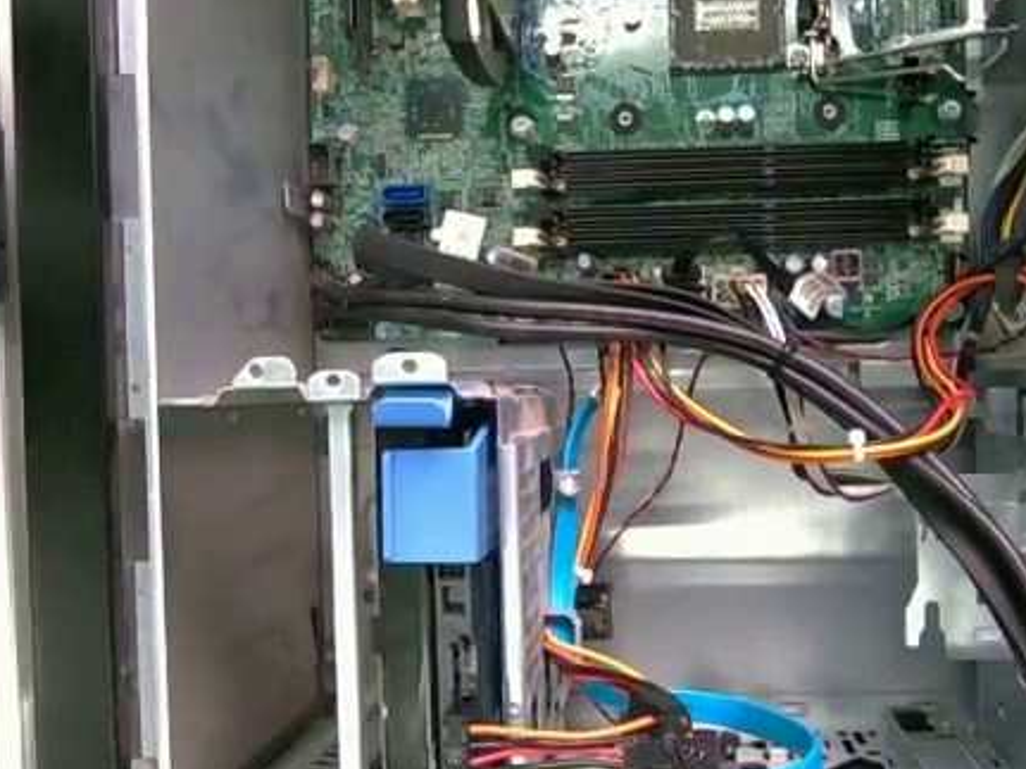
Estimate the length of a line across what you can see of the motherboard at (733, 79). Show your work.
Physical size ~ 24.2 cm
Opposite edges: (310, 79), (965, 79)
Apparent size = 965 - 310 = 655 px
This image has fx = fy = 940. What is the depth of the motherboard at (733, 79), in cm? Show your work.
Distance = focal length * physical size / apparent size = 940 * 24.2 / 655 = 34.7 cm
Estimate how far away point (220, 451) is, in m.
0.293
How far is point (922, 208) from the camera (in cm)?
33.4
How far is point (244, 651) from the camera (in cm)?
29.7
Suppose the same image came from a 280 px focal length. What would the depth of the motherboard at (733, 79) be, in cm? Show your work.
Distance = focal length * physical size / apparent size = 280 * 24.2 / 655 = 10.3 cm
